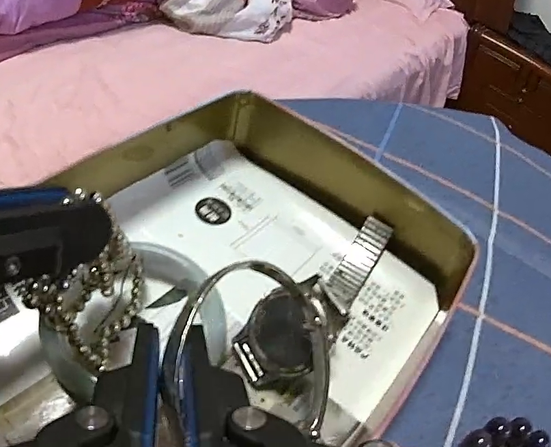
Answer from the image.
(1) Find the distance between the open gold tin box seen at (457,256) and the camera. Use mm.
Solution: 186 millimeters
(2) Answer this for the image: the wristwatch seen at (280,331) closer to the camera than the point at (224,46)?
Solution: Yes
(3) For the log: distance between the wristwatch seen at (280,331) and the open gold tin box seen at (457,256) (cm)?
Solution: 9.4 centimeters
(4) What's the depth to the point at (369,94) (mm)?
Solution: 781 millimeters
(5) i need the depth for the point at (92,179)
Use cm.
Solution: 16.8 centimeters
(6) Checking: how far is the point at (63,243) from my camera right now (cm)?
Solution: 10.2 centimeters
